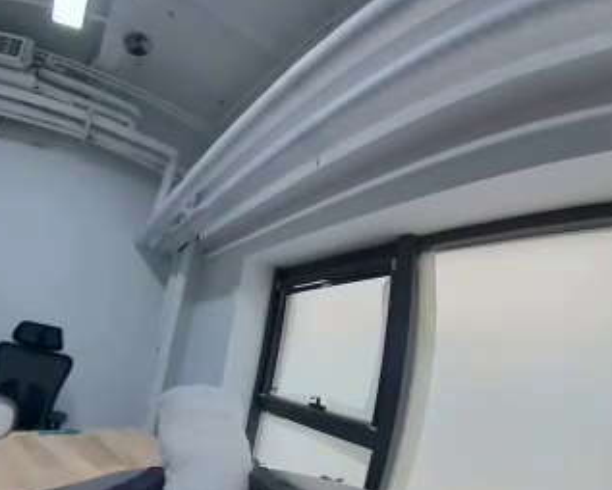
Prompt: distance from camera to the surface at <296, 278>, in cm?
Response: 187.7 cm

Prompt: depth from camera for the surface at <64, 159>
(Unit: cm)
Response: 208.6 cm

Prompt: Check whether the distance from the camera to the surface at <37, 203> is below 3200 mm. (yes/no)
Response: yes

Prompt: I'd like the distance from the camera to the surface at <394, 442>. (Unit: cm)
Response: 102.8 cm

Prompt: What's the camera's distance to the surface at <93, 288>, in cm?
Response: 197.7 cm

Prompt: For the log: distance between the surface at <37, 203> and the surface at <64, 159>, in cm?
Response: 50.7 cm

